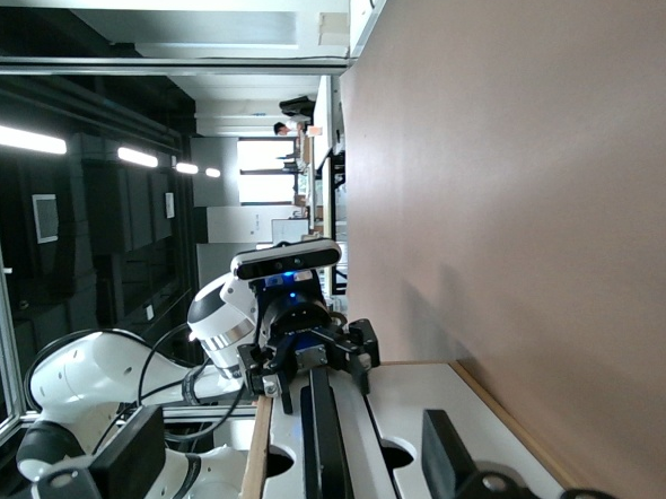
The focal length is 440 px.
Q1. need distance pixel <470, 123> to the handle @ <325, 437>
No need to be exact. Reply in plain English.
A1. Pixel <470, 123> and the handle @ <325, 437> sit about 32 centimeters from each other.

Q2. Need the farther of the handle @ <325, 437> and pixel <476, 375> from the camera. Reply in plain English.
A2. Given the handle @ <325, 437> and pixel <476, 375>, the farther one from the lens is pixel <476, 375>.

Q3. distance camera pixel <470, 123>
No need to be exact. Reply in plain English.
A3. Relative to the camera, pixel <470, 123> sits at a depth of 43 centimeters.

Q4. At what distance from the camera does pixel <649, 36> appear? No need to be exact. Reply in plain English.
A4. In camera coordinates, pixel <649, 36> has a depth of 21 centimeters.

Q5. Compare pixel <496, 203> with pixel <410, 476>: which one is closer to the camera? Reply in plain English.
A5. Of pixel <496, 203> and pixel <410, 476>, nearest the camera position is pixel <410, 476>.

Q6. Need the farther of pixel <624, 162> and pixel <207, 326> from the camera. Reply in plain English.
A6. Of the two, pixel <624, 162> and pixel <207, 326>, the farther is pixel <207, 326>.

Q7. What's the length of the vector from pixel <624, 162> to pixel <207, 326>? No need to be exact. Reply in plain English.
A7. The Euclidean distance from pixel <624, 162> to pixel <207, 326> measures 49 centimeters.

